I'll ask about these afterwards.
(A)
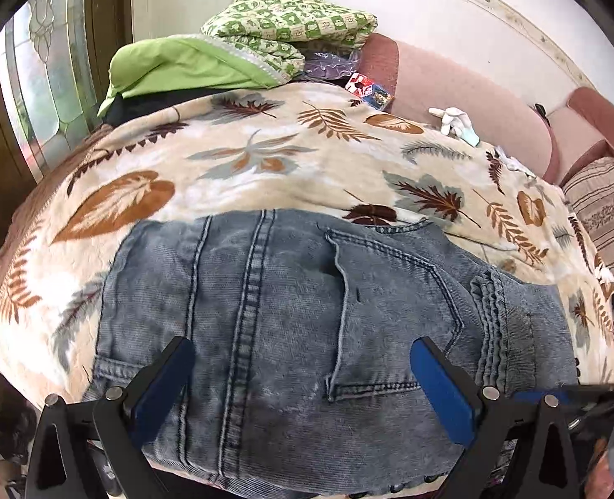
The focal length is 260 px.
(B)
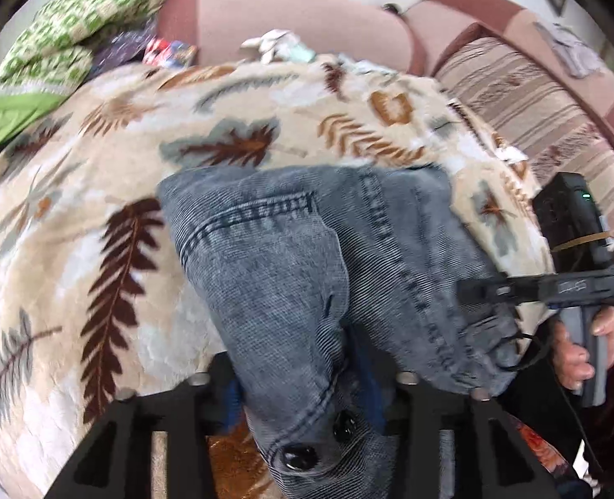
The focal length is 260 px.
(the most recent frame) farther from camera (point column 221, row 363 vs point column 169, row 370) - Point column 169, row 370
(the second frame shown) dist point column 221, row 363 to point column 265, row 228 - 6 cm
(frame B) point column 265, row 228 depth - 11 cm
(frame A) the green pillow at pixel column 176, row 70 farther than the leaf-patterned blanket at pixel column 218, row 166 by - 6 cm
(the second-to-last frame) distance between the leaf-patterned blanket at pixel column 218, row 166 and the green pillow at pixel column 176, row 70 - 29 cm
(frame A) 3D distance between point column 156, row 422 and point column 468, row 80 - 87 cm
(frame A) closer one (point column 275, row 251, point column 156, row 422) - Point column 156, row 422
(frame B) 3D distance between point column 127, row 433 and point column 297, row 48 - 67 cm
